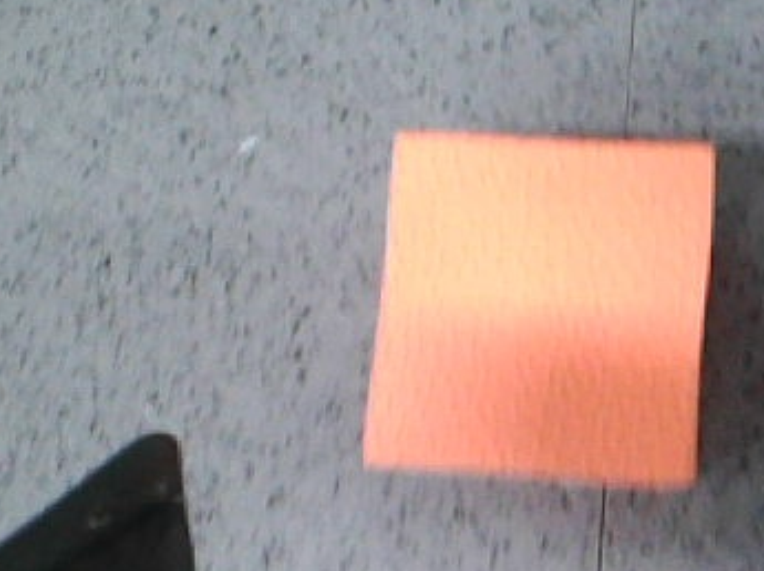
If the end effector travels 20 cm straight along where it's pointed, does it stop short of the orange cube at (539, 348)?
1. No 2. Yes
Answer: 1.
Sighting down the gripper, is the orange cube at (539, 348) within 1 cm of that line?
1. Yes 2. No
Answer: 2.
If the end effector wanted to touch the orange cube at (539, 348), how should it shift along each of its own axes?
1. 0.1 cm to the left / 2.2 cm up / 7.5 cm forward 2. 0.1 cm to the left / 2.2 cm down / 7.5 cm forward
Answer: 2.
